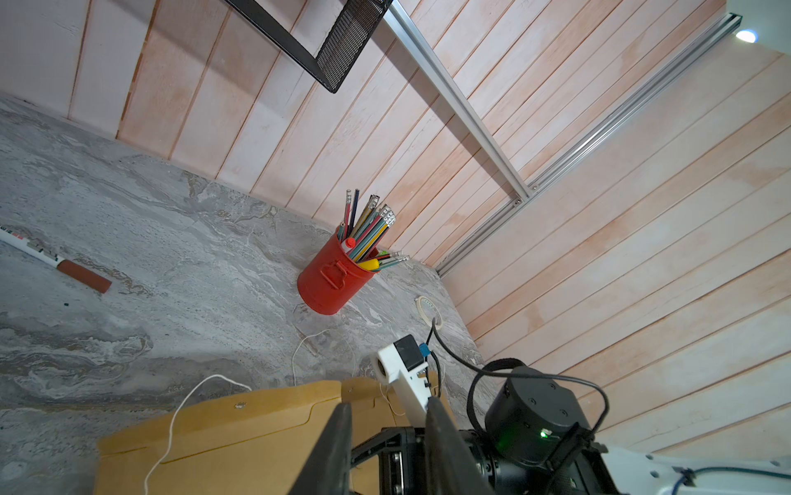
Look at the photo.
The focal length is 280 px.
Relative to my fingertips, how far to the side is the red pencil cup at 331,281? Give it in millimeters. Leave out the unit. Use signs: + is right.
-87

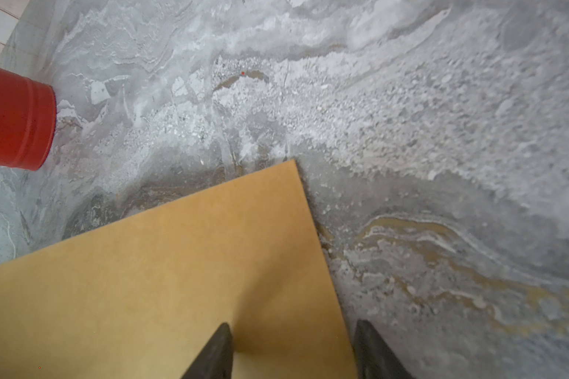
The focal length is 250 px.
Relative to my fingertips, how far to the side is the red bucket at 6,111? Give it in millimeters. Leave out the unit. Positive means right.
-273

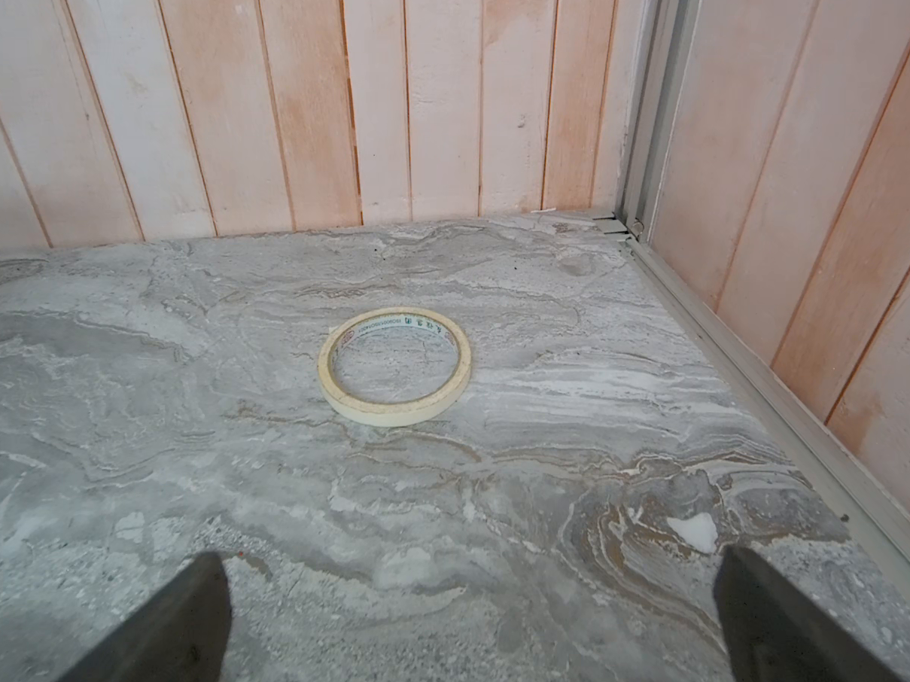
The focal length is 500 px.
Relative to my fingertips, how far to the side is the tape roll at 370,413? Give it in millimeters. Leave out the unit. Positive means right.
-62

